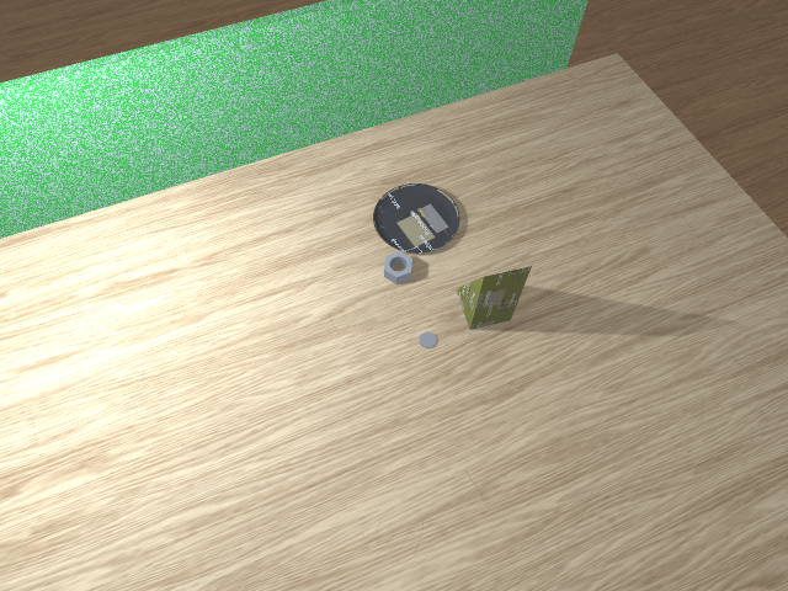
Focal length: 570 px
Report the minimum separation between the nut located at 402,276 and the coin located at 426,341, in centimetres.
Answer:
about 8.5 cm
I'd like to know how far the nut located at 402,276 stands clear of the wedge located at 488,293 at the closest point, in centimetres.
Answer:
about 6.5 cm
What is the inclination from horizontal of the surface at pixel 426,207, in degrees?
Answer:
about 0 deg
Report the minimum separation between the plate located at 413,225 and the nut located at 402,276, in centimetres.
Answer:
about 0.8 cm
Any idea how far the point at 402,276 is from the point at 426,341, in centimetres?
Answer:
about 10.0 cm
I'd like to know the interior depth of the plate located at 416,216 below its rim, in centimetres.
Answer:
about 0.8 cm
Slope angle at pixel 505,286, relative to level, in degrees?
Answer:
about 90 deg
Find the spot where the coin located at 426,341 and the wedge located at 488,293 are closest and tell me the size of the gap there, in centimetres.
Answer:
about 4.8 cm
